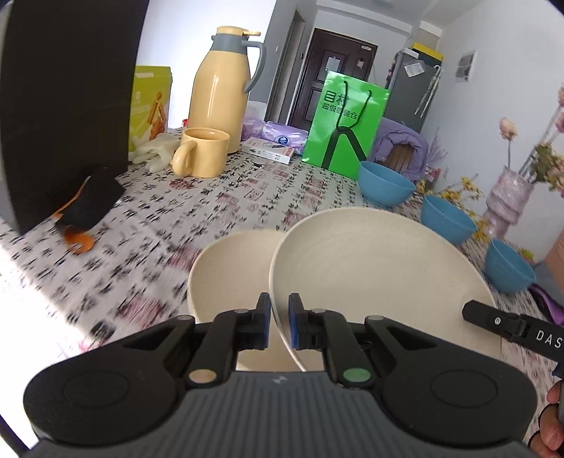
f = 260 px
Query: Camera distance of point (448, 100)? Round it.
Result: ~2.02 m
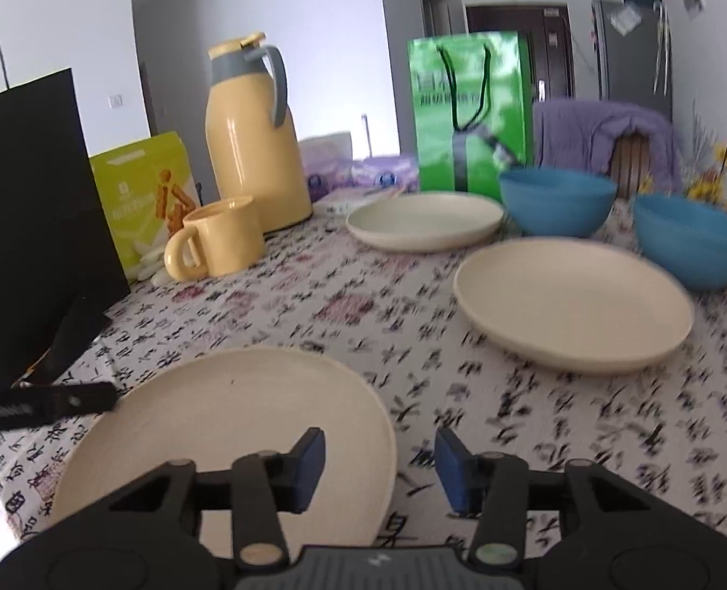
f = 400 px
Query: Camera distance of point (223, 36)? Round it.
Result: ~2.96 m
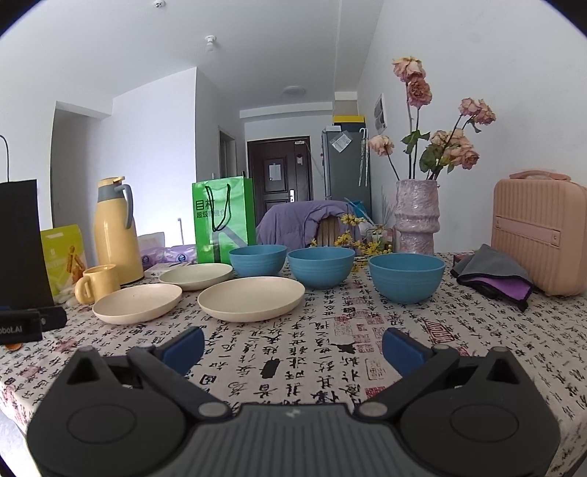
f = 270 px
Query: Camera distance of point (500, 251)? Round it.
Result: ~0.51 m
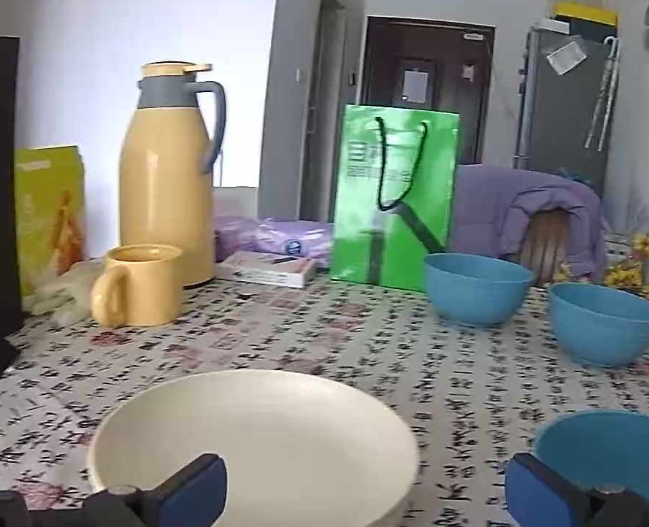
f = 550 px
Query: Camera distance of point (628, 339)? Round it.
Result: ~0.53 m
